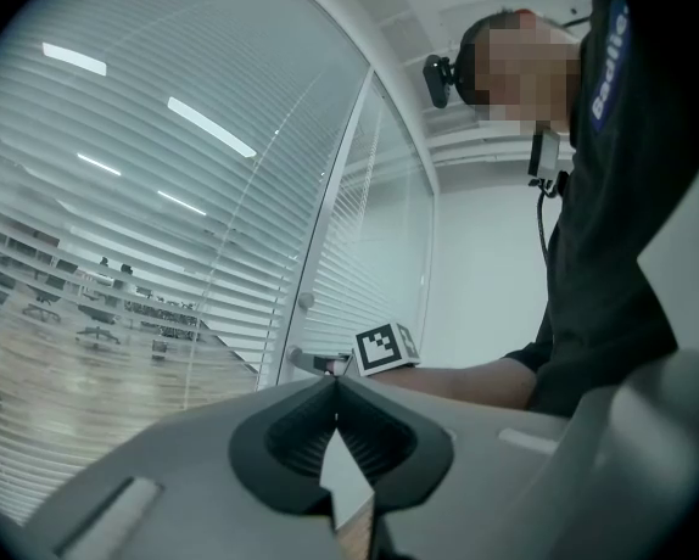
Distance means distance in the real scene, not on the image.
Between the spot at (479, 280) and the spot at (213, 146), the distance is one thousand one hundred ninety-nine millimetres.
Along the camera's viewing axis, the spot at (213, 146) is one hundred eighty-five millimetres out.
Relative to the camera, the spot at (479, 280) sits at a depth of nine hundred thirty-three millimetres.
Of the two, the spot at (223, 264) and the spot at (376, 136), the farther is the spot at (376, 136).
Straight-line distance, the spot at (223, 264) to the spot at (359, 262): three hundred twelve millimetres.
